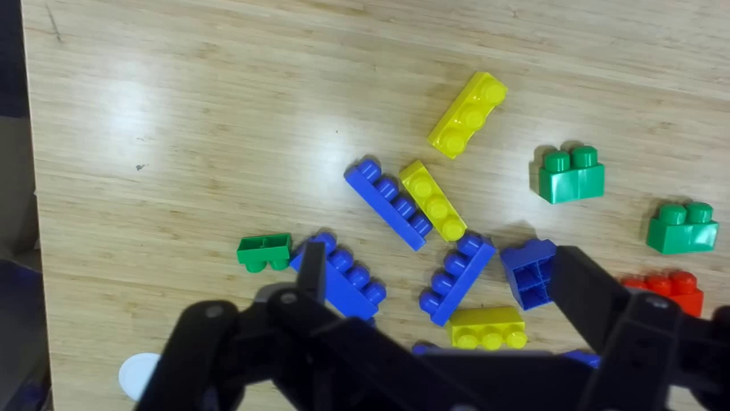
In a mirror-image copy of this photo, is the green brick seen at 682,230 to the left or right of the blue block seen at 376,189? left
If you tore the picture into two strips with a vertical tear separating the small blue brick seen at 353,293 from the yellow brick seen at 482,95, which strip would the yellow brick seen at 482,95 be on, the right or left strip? right
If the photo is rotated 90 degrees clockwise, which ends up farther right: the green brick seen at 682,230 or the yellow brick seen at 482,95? the yellow brick
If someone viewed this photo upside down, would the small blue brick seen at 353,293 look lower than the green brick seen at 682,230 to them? no
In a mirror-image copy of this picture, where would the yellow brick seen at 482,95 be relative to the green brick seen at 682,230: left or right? right
